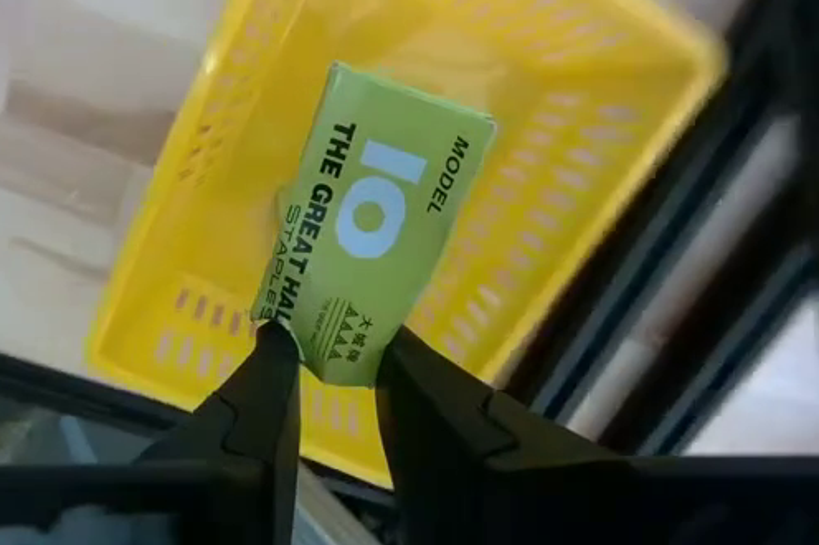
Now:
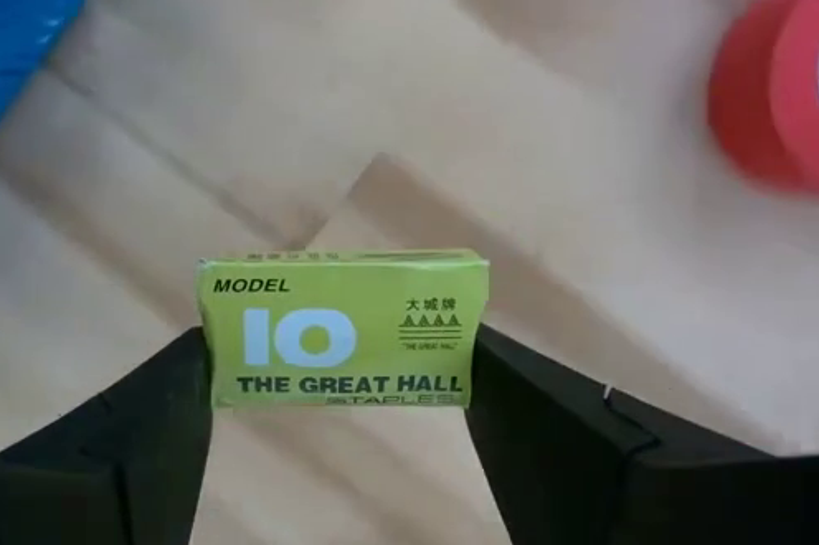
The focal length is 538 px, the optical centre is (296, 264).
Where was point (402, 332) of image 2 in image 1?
moved
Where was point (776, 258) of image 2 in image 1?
out of view
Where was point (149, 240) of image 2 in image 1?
out of view
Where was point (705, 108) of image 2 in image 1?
out of view
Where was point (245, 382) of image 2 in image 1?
moved
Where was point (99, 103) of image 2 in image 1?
out of view
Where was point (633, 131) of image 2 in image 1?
out of view
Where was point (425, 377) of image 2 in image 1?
moved
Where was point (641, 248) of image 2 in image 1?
out of view
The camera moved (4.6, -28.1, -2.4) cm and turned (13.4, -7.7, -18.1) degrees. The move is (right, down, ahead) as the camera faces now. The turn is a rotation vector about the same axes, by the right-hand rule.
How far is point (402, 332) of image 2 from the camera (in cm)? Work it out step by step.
Same point in image 1: it moved, so can't triangulate
Estimated depth: about 9.6 cm
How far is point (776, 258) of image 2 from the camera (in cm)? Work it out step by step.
Same point in image 1: out of view, so can't triangulate
Estimated depth: about 15.7 cm
